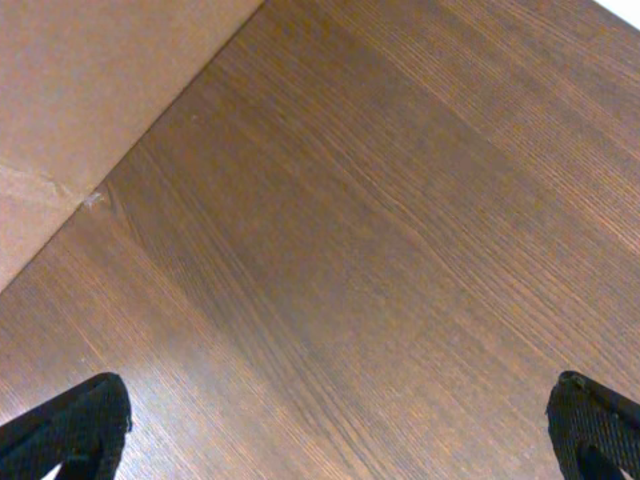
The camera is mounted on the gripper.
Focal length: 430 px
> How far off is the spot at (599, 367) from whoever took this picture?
31.3 centimetres
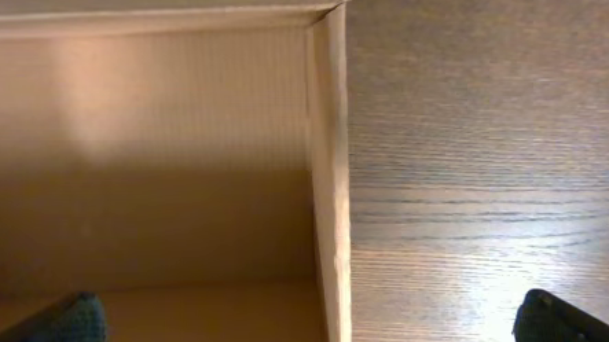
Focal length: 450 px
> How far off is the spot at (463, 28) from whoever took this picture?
21.1 centimetres
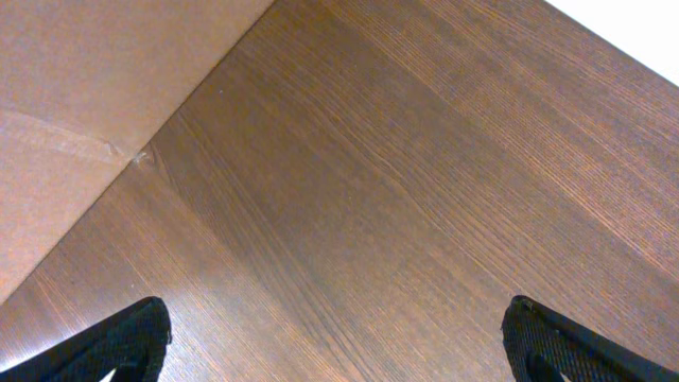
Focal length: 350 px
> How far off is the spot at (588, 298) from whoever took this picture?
31.8 centimetres
